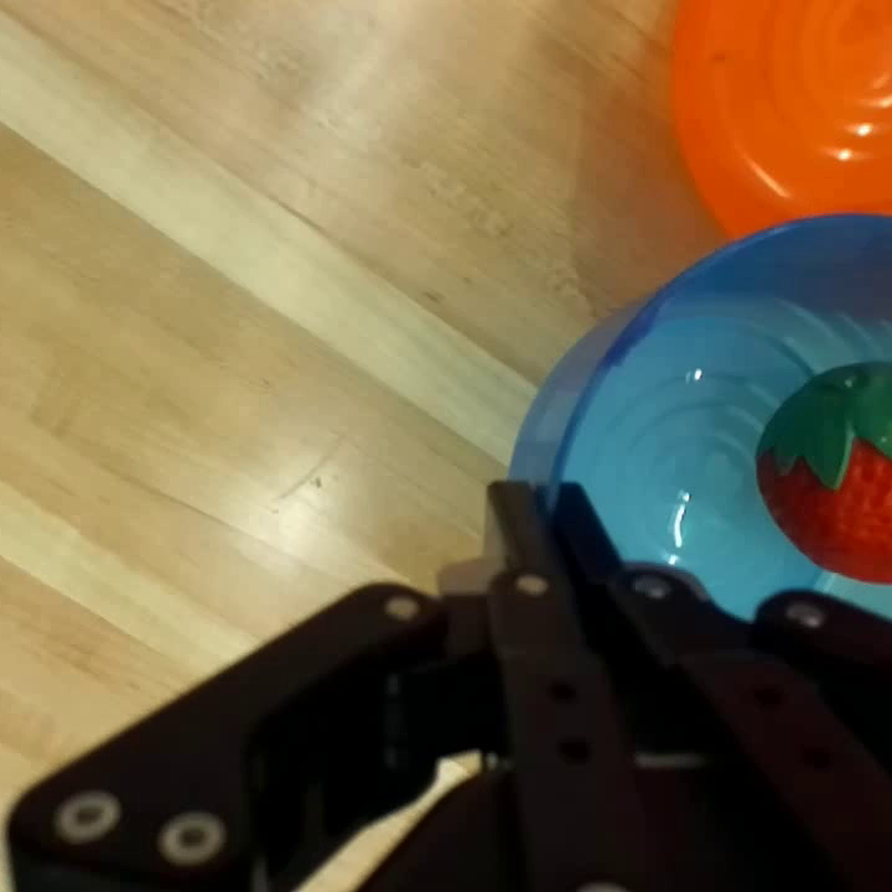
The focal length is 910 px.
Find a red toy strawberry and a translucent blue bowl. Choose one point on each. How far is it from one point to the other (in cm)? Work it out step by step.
Red toy strawberry: pixel (887, 483), depth ≈ 18.0 cm
Translucent blue bowl: pixel (689, 373), depth ≈ 20.4 cm
Offset in the image plane ≈ 3.9 cm
Depth offset = 20.4 - 18.0 = 2.4 cm
Total distance = sqrt(offset in the image plane^2 + depth offset^2) = sqrt(3.9^2 + 2.4^2) = 4.6 cm
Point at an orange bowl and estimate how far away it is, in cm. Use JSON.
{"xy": [874, 162], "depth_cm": 24.1}
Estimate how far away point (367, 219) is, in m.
0.263
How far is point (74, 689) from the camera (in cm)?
35.2
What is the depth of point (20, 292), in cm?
28.4
